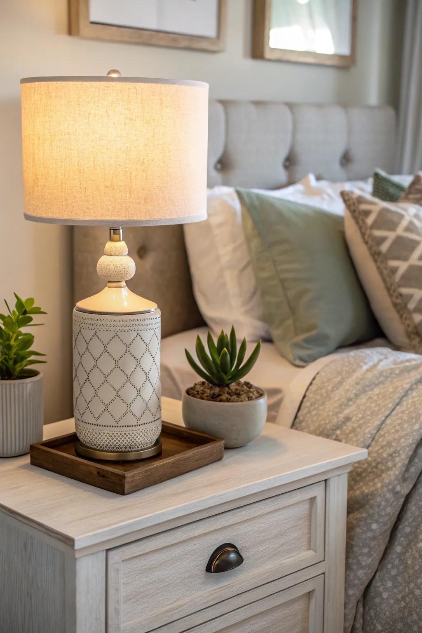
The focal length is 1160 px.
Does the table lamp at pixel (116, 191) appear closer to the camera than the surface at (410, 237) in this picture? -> Yes.
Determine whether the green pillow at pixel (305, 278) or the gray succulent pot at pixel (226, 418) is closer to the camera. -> That's the gray succulent pot.
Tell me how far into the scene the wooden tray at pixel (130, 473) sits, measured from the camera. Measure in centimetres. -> Roughly 183.6 cm.
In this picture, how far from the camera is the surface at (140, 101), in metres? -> Approximately 1.798 m.
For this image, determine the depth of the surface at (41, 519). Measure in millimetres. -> Maybe 1751 mm.
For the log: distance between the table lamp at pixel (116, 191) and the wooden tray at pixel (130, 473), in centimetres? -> Around 44.6 cm.
